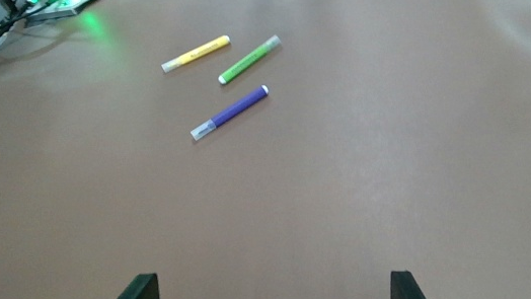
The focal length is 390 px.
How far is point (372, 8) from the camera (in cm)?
70.3
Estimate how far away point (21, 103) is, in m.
0.752
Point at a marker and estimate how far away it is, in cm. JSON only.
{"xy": [259, 93], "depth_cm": 59.3}
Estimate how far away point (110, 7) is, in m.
0.976
